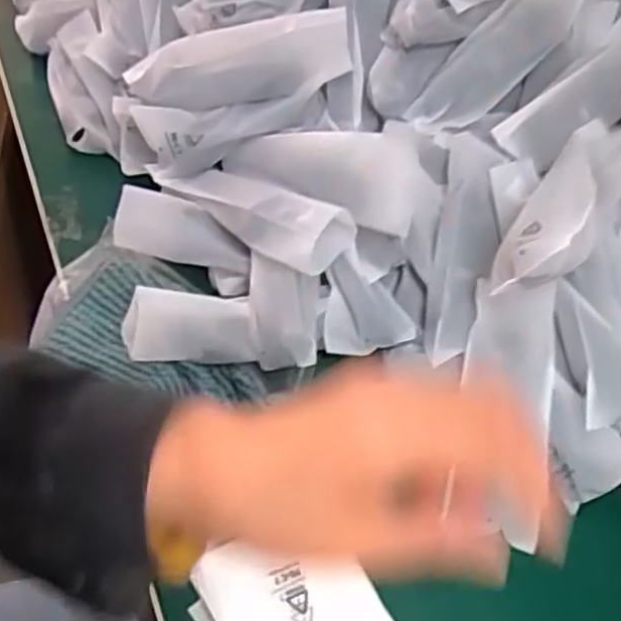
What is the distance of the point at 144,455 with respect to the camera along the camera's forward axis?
277mm

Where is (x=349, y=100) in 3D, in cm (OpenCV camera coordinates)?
(2.7, -14.6, 51.1)

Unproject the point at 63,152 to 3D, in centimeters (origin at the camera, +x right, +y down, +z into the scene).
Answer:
(-19.5, -12.5, 58.1)

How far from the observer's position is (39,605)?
0.48 metres

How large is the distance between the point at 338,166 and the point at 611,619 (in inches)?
13.18

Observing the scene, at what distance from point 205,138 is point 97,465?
283 mm

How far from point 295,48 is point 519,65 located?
154 millimetres

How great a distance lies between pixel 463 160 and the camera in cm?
48.4

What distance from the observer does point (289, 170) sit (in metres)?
0.49

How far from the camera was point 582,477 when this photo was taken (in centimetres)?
41.6

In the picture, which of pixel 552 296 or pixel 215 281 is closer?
pixel 552 296

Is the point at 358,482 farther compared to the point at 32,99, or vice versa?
the point at 32,99

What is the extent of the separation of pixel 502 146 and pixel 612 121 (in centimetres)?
8.8

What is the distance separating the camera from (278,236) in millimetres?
449

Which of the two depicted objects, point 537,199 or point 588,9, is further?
point 588,9

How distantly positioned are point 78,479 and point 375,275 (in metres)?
0.26

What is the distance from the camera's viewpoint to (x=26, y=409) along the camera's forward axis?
0.28 m

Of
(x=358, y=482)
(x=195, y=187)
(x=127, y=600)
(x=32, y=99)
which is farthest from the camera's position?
(x=32, y=99)

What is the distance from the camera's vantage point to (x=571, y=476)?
1.377 feet

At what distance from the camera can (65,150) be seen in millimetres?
579

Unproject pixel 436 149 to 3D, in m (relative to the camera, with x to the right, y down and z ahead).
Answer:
(0.085, -0.108, 0.493)

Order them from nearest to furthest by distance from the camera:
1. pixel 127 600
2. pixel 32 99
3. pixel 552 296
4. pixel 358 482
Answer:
pixel 358 482
pixel 127 600
pixel 552 296
pixel 32 99
